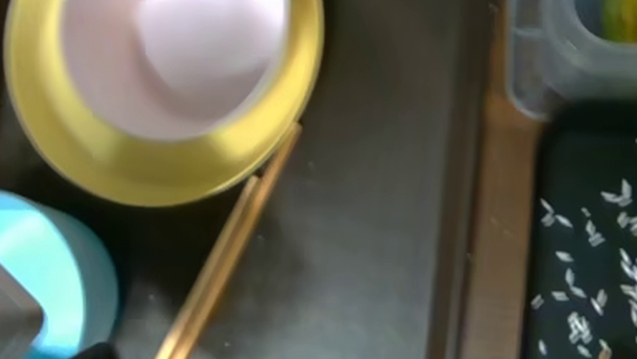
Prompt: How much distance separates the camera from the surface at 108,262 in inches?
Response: 12.2

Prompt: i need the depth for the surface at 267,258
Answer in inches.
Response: 11.8

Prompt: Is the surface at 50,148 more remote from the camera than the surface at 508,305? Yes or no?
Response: yes

